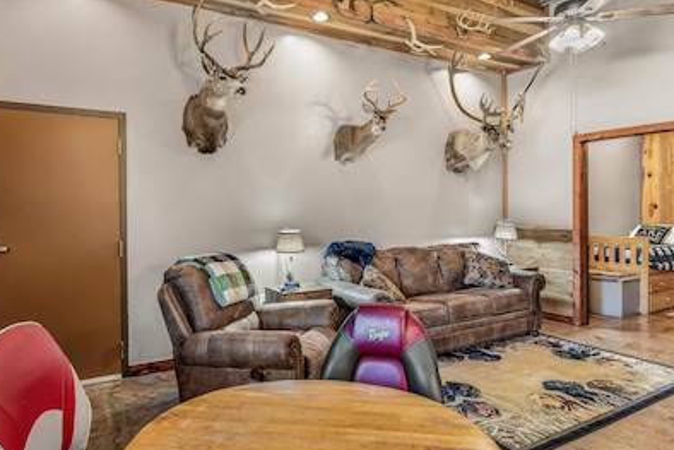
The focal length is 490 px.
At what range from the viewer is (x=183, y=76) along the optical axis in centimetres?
399

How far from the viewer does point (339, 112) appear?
4.94m

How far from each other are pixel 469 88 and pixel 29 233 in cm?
500

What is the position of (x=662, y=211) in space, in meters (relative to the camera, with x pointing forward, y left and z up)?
(8.13, -5.16, 0.24)

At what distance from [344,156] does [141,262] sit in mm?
2192

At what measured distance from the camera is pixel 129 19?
12.3 feet

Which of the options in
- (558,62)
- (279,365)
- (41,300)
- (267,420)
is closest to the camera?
(267,420)

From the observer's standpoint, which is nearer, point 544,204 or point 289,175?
point 289,175

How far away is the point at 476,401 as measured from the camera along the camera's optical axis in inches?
132

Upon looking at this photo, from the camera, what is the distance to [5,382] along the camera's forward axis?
1.06 m

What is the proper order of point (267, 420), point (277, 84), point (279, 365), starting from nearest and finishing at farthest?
point (267, 420) → point (279, 365) → point (277, 84)

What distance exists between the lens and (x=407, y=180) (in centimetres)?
552

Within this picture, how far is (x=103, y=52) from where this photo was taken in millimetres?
3637

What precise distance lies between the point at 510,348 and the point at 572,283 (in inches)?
61.8

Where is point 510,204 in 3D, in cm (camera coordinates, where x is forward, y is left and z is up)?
(639, -220, 28)

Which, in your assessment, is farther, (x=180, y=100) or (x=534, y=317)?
(x=534, y=317)

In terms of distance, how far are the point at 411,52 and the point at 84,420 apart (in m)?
4.85

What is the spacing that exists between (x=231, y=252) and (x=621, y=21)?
4.65m

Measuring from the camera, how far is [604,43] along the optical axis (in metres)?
5.34

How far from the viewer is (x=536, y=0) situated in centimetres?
557

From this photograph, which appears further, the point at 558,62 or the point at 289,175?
the point at 558,62

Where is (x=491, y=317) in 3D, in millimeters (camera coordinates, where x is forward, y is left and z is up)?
(4678, -1417, -844)

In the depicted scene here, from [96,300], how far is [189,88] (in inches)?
73.9
